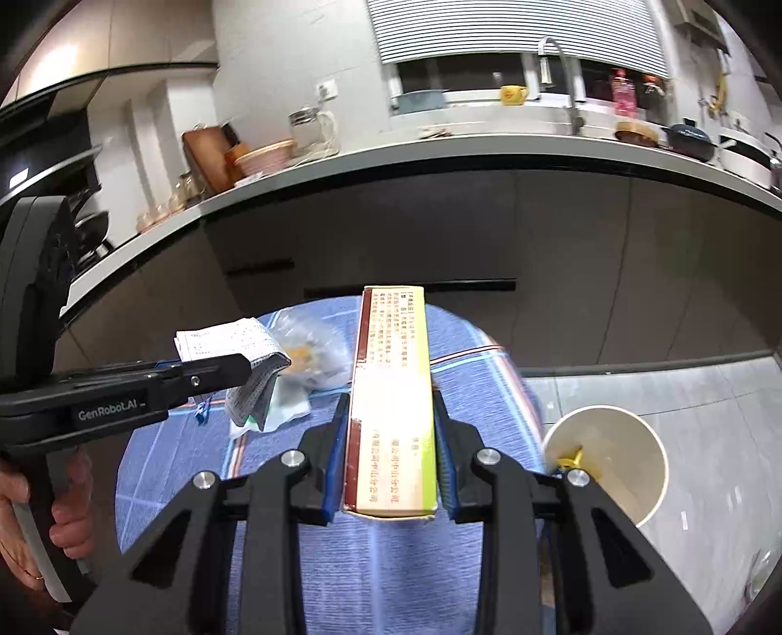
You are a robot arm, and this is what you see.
The range from the camera to the box at (389, 457) is 9.4 centimetres.
Side to side, the width of the box at (389, 457) is about 3.0 centimetres.
Between the white round trash bin at (623, 453) and the blue cloth at (370, 576), the one closer to the camera is the blue cloth.
